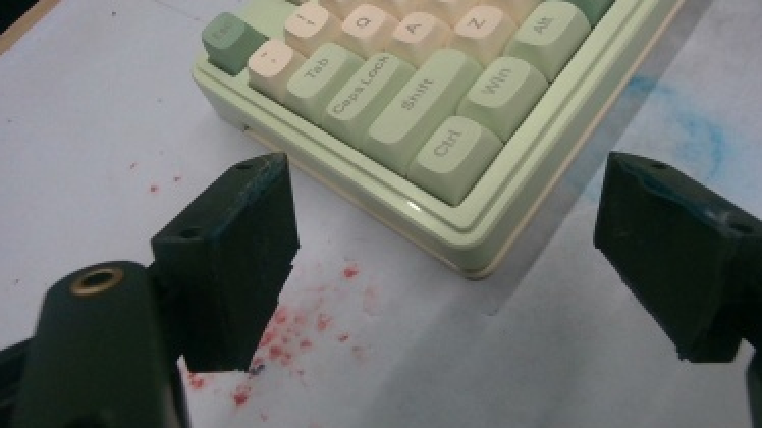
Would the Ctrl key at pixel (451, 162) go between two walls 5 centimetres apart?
yes

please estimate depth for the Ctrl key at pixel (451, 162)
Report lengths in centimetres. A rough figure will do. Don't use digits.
twelve centimetres

